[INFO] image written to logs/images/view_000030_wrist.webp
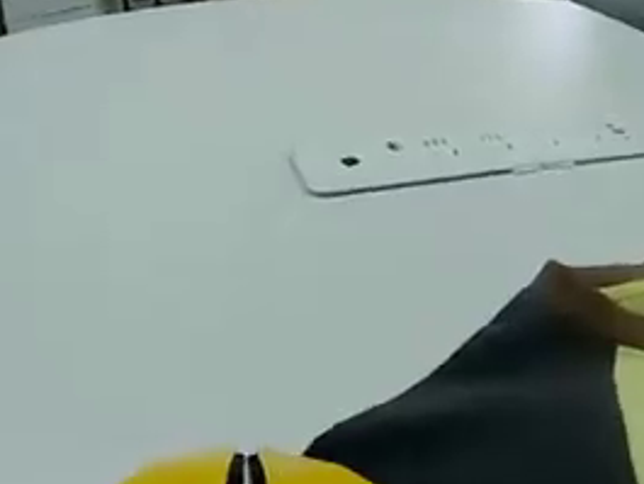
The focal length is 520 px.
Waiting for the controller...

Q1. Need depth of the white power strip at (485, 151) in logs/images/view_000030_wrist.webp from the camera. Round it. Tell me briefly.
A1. 31 cm or so.

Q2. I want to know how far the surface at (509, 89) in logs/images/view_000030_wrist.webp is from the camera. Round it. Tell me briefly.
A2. Roughly 42 cm.

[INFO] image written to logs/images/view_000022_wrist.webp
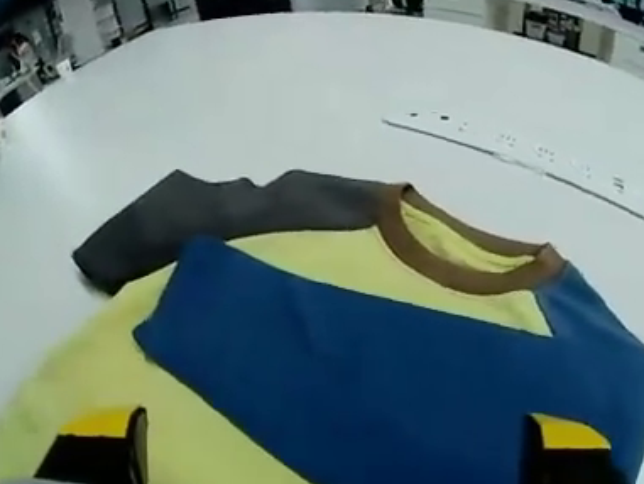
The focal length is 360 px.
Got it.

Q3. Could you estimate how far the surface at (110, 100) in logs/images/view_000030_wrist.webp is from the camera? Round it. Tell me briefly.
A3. I'd estimate 39 cm.

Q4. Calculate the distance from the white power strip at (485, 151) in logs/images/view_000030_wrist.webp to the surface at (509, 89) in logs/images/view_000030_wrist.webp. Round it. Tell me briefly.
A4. I get 15 cm.

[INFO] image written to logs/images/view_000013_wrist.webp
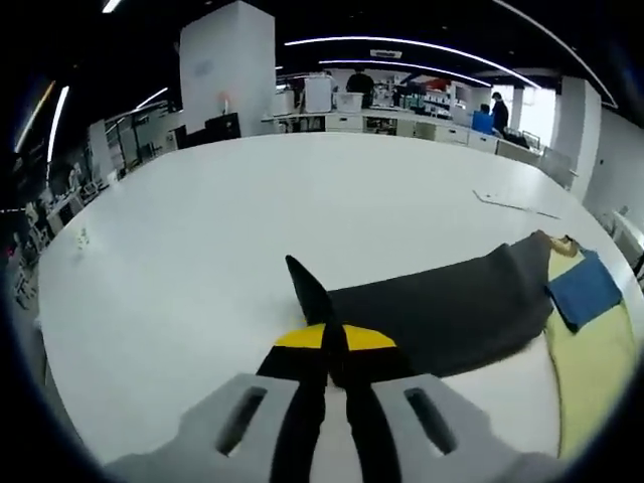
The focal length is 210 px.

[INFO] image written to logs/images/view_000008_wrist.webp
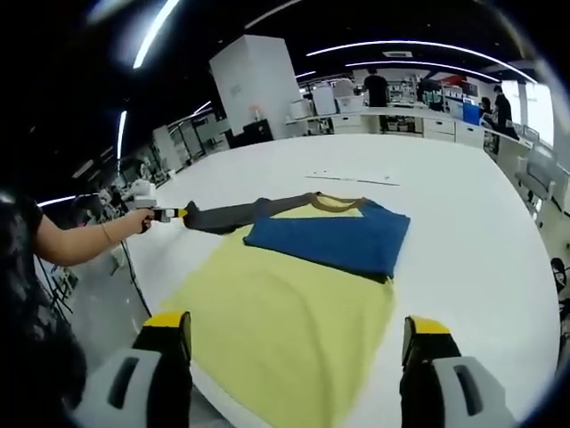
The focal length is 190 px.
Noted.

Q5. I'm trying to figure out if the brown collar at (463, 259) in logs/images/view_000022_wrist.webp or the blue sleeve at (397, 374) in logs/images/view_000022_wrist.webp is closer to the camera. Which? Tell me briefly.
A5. The closer one is the blue sleeve.

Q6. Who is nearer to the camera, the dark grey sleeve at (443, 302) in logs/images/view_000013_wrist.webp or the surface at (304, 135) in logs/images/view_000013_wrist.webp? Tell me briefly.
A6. The dark grey sleeve at (443, 302) in logs/images/view_000013_wrist.webp.

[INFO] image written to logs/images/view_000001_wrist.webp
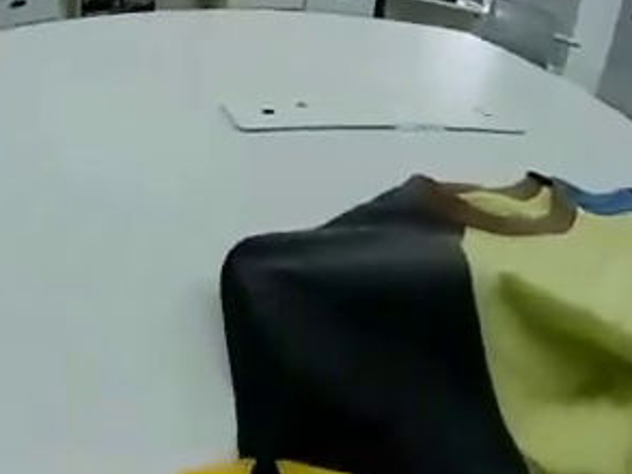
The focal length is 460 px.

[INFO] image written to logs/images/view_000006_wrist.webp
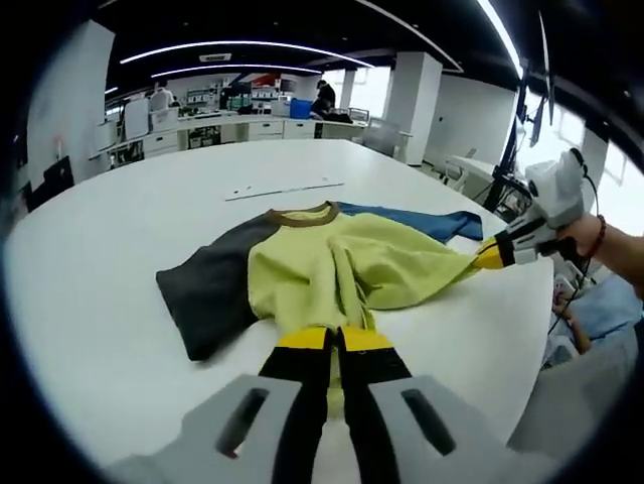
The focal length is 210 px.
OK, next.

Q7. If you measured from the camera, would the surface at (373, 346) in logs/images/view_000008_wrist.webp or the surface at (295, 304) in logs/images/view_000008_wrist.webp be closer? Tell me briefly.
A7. The closer one is the surface at (373, 346) in logs/images/view_000008_wrist.webp.

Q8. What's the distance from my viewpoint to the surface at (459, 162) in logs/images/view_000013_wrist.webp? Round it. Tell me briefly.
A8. I'd say 58 cm.

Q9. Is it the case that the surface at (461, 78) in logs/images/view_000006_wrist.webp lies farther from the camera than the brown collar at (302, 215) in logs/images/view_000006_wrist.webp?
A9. yes

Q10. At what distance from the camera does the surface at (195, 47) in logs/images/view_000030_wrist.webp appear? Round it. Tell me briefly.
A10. It's about 51 cm away.

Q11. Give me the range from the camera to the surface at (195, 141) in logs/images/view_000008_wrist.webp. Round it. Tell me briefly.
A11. 469 cm.

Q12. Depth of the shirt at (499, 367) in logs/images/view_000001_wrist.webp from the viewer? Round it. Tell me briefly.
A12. Roughly 12 cm.

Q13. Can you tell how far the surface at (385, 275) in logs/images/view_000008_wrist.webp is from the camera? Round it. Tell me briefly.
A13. It's 24 cm away.

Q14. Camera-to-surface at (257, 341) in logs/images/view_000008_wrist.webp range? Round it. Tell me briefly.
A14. Looks like 21 cm.

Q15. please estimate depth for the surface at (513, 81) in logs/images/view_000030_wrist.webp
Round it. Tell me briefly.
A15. 44 cm from the camera.

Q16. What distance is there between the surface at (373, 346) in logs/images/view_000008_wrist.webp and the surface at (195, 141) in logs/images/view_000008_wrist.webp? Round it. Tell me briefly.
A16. It comes to 614 cm.

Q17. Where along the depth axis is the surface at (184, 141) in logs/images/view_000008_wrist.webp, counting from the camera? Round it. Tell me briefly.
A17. It's about 448 cm away.

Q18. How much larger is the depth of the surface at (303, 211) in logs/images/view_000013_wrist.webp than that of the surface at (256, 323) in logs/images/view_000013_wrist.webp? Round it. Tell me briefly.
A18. Close to 16 cm.

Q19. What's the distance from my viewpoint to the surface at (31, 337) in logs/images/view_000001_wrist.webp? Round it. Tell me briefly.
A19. It's roughly 14 cm from the lens.

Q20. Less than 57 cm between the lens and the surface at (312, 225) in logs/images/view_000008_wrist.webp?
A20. yes

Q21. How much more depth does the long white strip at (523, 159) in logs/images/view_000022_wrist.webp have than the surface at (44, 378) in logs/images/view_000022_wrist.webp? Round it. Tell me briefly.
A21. 11 cm.

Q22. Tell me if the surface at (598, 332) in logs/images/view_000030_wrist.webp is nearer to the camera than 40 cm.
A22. yes

